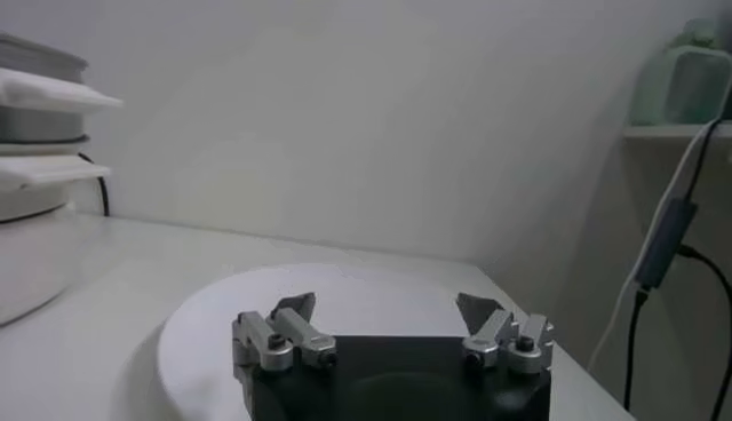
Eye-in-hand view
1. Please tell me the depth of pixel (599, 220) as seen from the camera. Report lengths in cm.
~69.0 centimetres
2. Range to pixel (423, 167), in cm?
~63.6 centimetres
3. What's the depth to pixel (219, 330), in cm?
~32.3 centimetres
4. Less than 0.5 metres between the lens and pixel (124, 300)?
yes
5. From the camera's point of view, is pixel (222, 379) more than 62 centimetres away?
no
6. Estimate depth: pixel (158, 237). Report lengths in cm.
~55.7 centimetres
